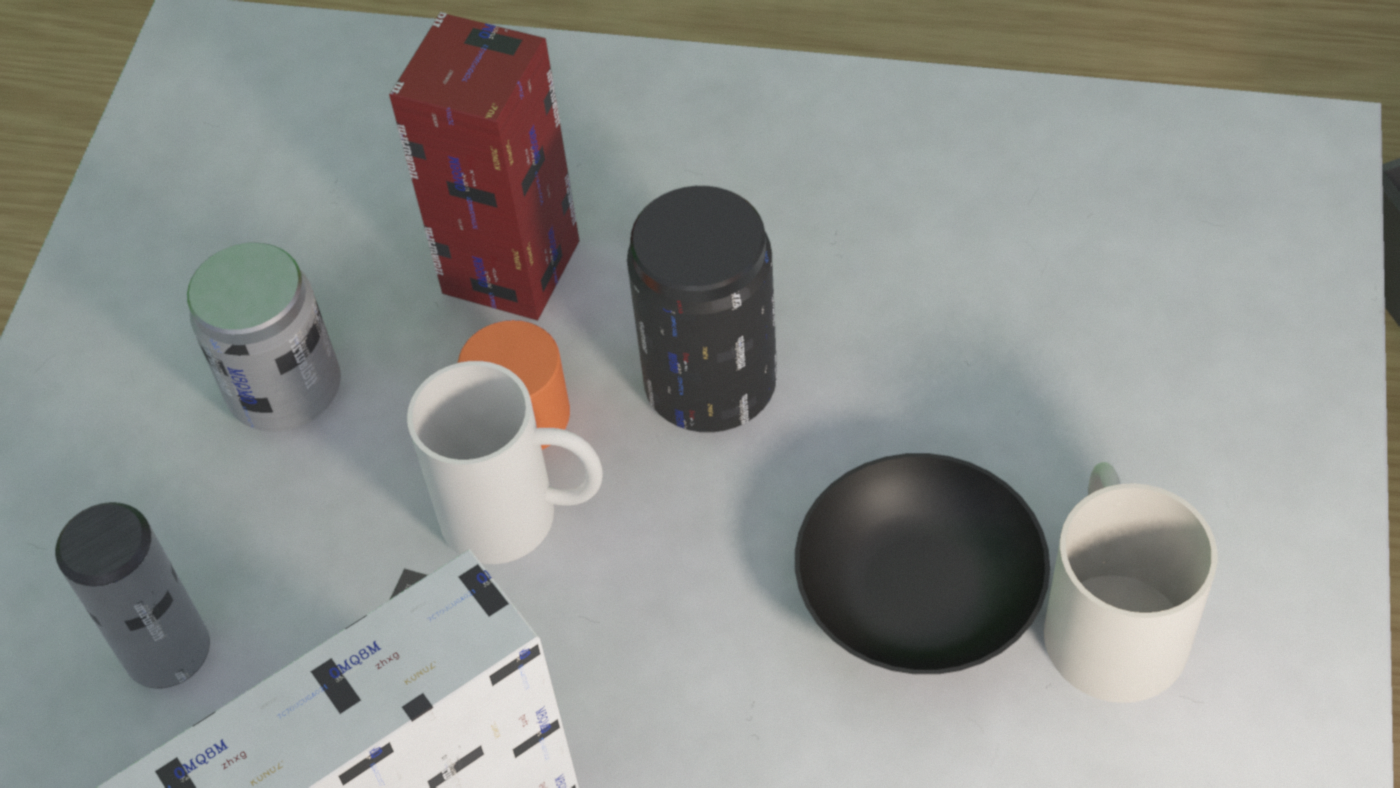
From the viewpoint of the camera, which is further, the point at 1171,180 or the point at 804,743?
the point at 1171,180

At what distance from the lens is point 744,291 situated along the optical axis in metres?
1.165

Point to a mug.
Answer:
(502, 483)

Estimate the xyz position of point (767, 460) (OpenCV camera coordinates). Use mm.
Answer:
(43, 42, 1258)

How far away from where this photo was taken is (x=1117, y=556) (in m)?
1.175

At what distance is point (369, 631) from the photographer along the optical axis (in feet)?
2.773

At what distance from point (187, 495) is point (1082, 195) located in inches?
24.75

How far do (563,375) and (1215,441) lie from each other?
1.347 feet

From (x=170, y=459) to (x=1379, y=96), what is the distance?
1572 millimetres

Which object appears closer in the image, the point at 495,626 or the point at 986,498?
the point at 495,626

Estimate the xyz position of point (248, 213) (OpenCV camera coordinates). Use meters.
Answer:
(-0.316, -0.127, 1.398)

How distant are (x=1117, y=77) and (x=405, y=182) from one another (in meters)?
1.194

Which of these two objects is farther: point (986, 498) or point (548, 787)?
point (986, 498)

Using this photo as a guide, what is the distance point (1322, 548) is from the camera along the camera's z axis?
3.938ft

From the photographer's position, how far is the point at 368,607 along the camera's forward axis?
121.4cm

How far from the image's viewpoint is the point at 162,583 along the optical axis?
3.669 ft

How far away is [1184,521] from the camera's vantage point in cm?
111.4

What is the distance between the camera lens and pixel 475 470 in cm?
113.8

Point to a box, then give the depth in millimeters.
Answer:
[488,163], 1205 millimeters
